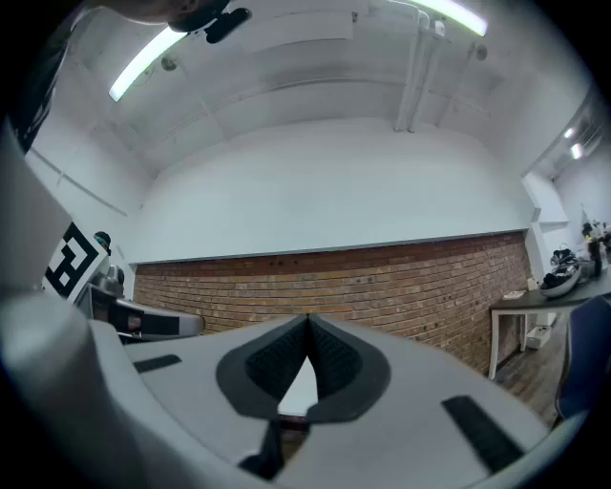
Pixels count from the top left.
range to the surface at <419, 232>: 897 millimeters
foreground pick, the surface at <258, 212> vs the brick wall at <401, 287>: the brick wall at <401, 287>
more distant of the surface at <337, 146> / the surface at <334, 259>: the surface at <337, 146>
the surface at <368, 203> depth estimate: 1026 millimeters
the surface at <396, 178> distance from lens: 1078 millimeters
